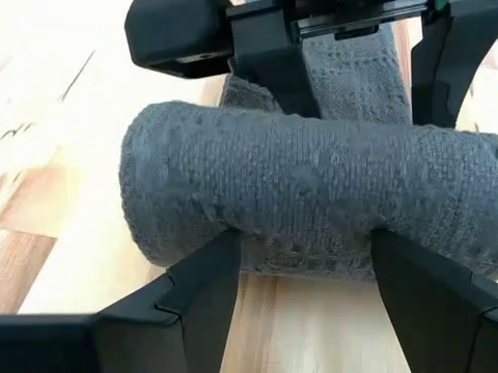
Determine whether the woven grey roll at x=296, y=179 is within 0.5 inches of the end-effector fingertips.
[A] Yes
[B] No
B
